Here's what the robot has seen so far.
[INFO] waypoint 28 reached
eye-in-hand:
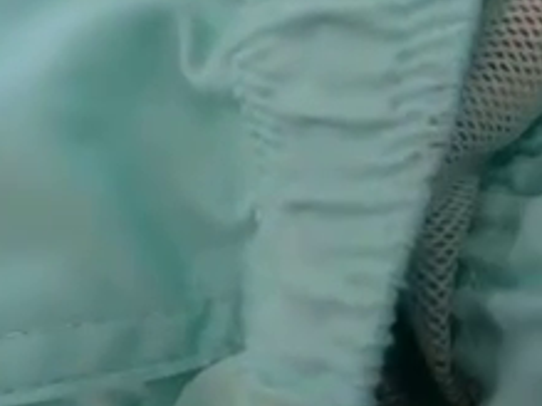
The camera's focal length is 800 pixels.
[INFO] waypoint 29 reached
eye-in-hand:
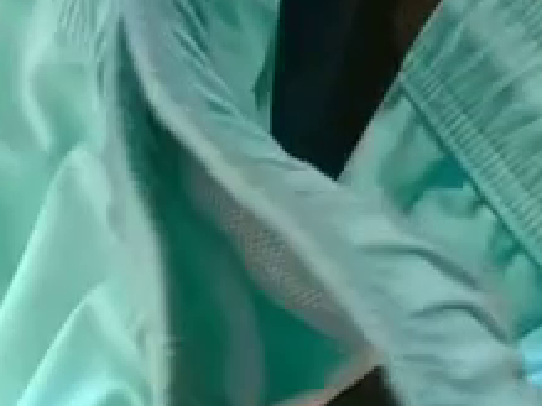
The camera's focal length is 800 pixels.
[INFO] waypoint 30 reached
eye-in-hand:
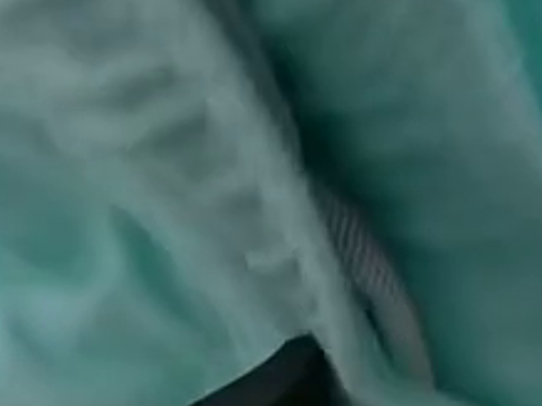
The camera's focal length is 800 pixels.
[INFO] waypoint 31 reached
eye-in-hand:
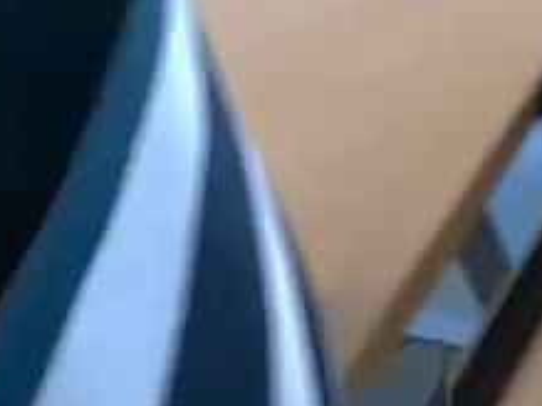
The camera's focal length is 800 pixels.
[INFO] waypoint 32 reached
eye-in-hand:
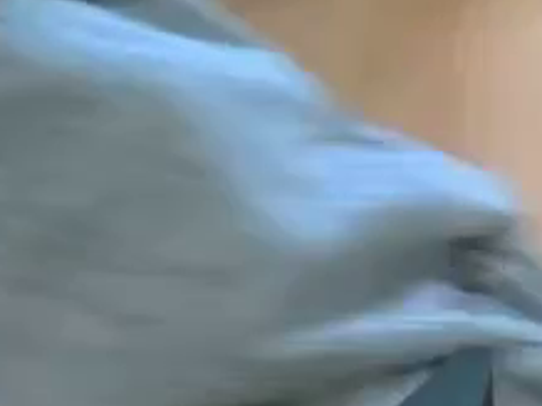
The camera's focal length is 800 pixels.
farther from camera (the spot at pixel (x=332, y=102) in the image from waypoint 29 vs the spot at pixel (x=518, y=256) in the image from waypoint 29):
the spot at pixel (x=518, y=256) in the image from waypoint 29
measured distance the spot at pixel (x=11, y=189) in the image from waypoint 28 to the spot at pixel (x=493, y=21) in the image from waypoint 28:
0.08 m
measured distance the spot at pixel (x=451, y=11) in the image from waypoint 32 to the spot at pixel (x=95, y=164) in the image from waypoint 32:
0.17 m
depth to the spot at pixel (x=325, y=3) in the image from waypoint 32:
0.32 m
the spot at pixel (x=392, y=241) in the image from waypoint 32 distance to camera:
0.17 m
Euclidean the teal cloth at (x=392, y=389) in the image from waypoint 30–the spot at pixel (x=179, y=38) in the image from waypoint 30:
0.05 m
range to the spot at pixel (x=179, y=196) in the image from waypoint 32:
0.17 m
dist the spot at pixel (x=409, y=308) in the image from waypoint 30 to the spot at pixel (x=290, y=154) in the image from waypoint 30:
0.03 m
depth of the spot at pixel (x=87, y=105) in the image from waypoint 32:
0.18 m
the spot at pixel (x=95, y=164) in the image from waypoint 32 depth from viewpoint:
0.18 m
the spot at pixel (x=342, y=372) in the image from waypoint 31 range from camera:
0.43 m
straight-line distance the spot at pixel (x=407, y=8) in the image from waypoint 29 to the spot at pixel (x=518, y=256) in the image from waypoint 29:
0.08 m
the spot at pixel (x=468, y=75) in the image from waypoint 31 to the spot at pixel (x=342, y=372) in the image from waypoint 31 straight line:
0.28 m
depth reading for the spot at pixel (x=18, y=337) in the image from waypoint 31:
0.14 m
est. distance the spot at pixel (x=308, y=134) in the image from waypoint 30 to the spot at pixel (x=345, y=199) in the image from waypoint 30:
0.01 m
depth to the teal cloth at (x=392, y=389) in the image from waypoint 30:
0.11 m
